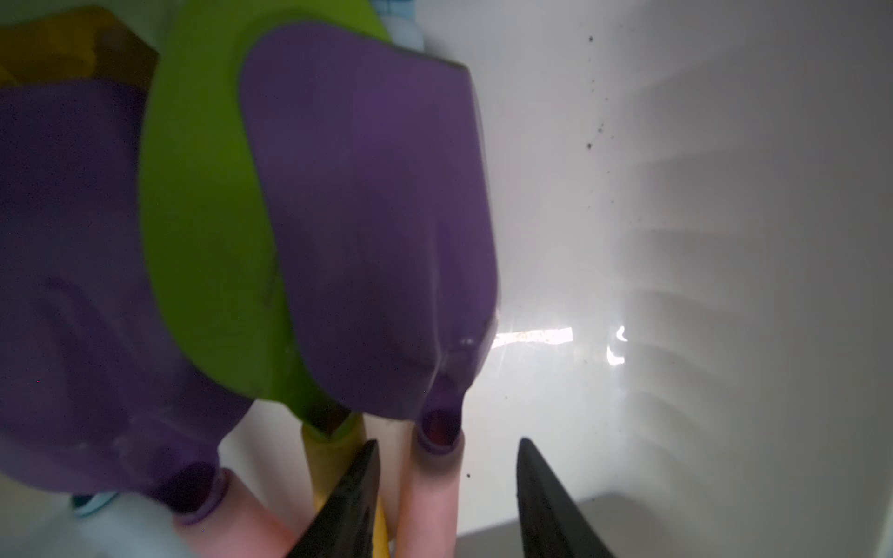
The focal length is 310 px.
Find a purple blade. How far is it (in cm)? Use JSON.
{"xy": [113, 415], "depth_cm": 7.0}
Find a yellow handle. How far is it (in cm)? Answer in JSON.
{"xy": [330, 454], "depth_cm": 8.2}
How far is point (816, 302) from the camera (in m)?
0.071
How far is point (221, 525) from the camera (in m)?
0.087
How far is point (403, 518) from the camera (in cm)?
10.1
